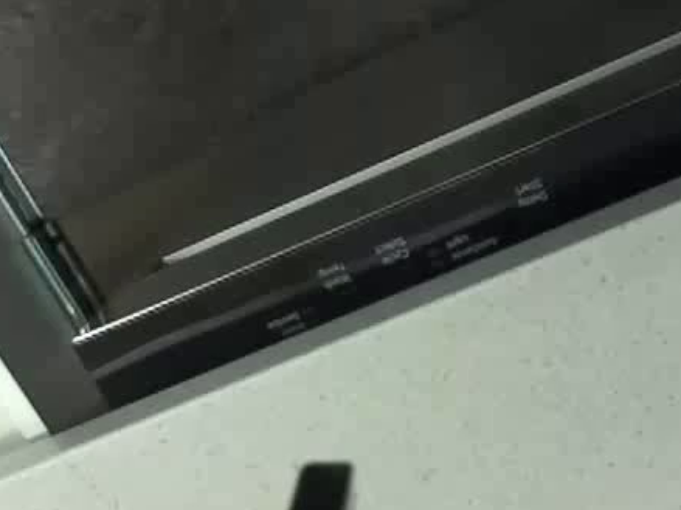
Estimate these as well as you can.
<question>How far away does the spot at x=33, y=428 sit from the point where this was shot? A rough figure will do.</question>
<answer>23 inches or so.</answer>
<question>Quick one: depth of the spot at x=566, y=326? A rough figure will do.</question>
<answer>18 inches from the camera.</answer>
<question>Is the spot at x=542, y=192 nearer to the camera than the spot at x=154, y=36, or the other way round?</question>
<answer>Going with the spot at x=542, y=192.</answer>
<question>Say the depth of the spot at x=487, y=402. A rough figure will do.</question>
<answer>The camera is 19 inches from the spot at x=487, y=402.</answer>
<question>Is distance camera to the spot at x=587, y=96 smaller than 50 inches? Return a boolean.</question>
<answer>True</answer>
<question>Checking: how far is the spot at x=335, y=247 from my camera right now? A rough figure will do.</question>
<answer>I'd estimate 22 inches.</answer>
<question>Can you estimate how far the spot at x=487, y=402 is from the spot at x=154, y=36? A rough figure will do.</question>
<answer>They're about 38 inches apart.</answer>
